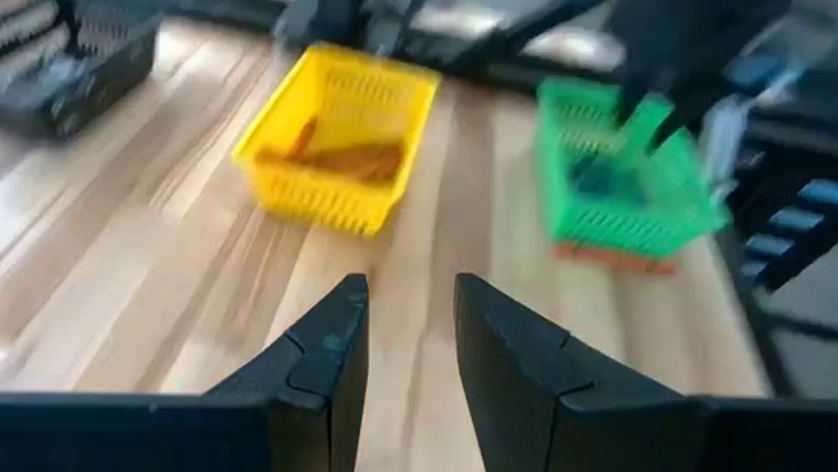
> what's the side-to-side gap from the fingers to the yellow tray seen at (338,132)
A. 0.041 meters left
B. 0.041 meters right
A. 0.041 meters left
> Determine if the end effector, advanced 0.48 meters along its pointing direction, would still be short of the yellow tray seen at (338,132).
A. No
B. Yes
A. No
